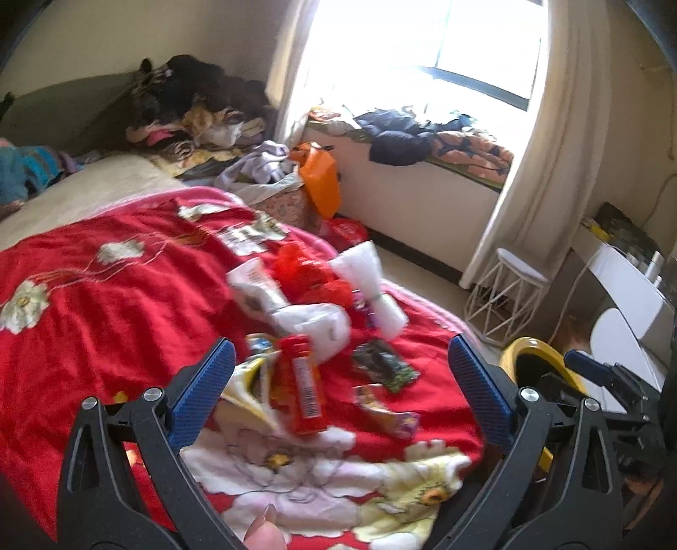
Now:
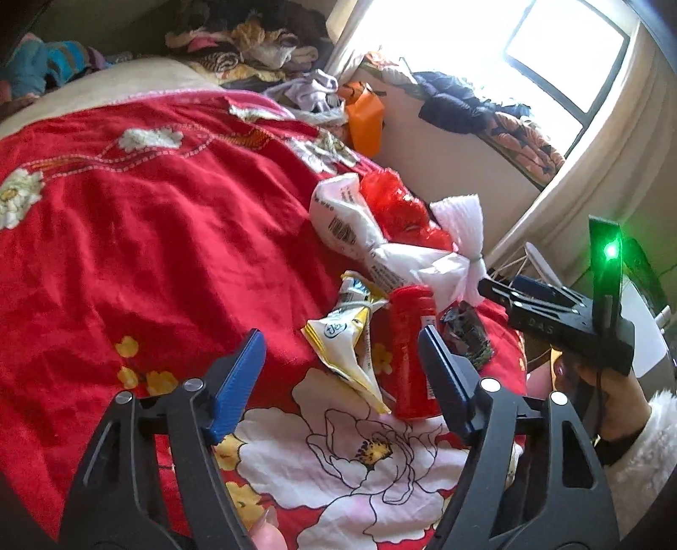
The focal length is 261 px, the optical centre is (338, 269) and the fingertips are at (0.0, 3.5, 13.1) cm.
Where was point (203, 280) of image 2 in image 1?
[157, 353]
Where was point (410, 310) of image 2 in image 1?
[289, 355]
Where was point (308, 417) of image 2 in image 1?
[226, 434]
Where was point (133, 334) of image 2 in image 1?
[123, 390]
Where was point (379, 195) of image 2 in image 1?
[286, 266]
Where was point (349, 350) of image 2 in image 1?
[242, 389]
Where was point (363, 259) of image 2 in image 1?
[269, 322]
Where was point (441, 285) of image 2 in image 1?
[317, 331]
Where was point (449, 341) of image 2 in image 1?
[360, 373]
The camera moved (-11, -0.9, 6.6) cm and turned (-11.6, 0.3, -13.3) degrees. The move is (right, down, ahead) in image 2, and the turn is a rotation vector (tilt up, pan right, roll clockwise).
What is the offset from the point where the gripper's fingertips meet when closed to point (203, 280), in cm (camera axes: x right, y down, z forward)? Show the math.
In image 1: (157, 353)
Lens distortion: too large to triangulate
Depth: about 15.8 cm
Right of the camera: about -9.1 cm
Down from the camera: about 0.8 cm
Offset = (right, down, depth) - fingertips = (-9.1, 0.8, 15.8) - (0.0, 3.5, 13.1) = (-9.1, -2.7, 2.7) cm
Is that point where the fingertips would close? no
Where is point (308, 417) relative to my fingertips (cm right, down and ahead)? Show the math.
In image 1: (226, 434)
Lens distortion: too large to triangulate
Depth: about 14.0 cm
Right of the camera: about -1.8 cm
Down from the camera: about 9.0 cm
Offset = (right, down, depth) - fingertips = (-1.8, 9.0, 14.0) - (0.0, 3.5, 13.1) = (-1.8, 5.5, 0.9) cm
Is that point where the fingertips would close? no
